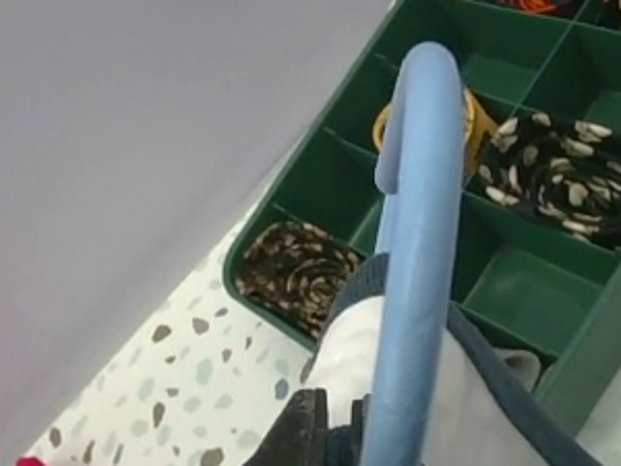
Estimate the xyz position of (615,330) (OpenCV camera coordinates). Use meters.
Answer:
(0.154, 0.049, 0.402)

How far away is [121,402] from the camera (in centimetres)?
64.4

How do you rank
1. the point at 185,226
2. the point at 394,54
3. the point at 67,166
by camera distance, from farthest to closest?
the point at 185,226 > the point at 67,166 > the point at 394,54

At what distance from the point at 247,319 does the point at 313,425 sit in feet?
1.597

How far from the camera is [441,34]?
22.41 inches

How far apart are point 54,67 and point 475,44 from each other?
28.6 centimetres

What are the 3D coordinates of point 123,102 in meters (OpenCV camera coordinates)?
(-0.133, -0.092, 0.601)

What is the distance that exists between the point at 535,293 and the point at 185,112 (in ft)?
0.978

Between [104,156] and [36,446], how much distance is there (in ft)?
0.842

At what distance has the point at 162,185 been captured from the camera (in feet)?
2.131

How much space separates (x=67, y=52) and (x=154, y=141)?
9.3 centimetres

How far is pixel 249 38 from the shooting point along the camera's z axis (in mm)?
625

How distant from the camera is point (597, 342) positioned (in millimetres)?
389

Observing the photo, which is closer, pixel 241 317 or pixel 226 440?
pixel 226 440

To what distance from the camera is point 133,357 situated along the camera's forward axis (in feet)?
2.169

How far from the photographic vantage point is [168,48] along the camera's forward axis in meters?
0.597

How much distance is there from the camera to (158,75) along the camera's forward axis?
23.74 inches

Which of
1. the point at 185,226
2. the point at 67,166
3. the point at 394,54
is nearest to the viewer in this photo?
the point at 394,54

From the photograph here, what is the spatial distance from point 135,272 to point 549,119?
0.370m

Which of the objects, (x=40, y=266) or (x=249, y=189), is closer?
(x=40, y=266)

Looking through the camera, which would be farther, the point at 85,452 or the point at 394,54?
the point at 85,452

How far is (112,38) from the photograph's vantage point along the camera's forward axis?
1.884ft

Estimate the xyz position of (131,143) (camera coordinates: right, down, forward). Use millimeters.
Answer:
(-132, -65, 619)
